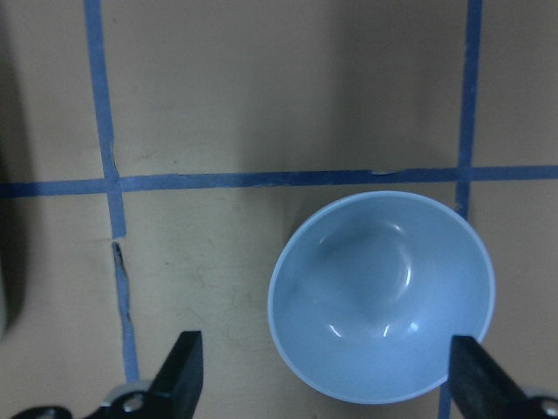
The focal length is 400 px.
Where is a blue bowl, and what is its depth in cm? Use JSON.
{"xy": [384, 275], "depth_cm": 28.8}
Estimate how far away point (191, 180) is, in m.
0.28
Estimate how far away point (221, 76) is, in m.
0.26
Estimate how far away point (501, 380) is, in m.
0.11
